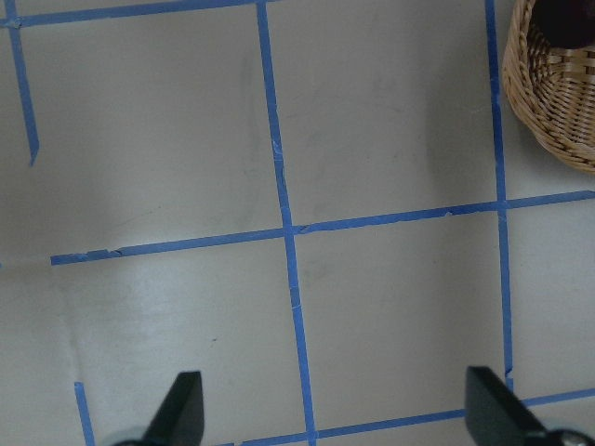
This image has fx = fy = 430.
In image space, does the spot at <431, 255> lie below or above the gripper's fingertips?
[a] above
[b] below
[a]
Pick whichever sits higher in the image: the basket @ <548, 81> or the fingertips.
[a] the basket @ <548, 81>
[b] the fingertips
[a]
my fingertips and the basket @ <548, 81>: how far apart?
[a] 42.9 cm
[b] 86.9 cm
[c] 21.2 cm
[a]
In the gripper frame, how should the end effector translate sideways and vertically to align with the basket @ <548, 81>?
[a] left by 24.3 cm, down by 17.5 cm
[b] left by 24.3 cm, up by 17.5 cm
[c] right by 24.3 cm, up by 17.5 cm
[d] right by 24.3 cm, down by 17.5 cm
[c]
